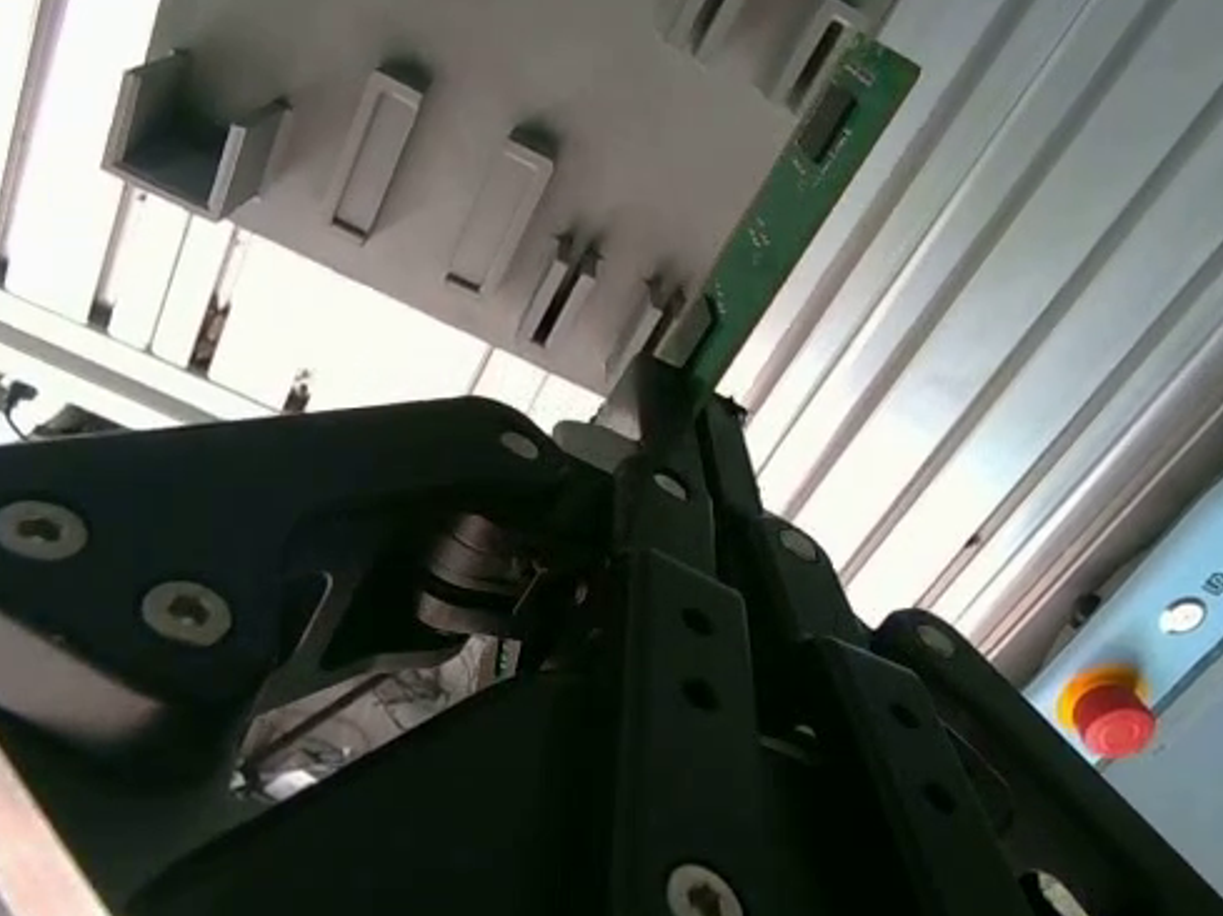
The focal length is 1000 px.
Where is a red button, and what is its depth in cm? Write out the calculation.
Pixel: (1116, 724)
Opposite edges: (1087, 691), (1139, 751)
Span in pixels = √((1139 − 1087)² + (751 − 691)²) = 79 px
Real span ≈ 3.1 cm
Depth = focal length × real span / span in pixels = 1000 × 3.1 / 79 = 39.2 cm
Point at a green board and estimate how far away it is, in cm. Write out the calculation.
Pixel: (871, 81)
Opposite edges: (689, 369), (888, 51)
Span in pixels = √((888 − 689)² + (369 − 51)²) = 375 px
Real span ≈ 5.8 cm
Depth = focal length × real span / span in pixels = 1000 × 5.8 / 375 = 15.5 cm
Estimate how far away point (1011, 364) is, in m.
0.378
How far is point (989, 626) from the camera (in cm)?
44.3
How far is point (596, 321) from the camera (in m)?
0.365
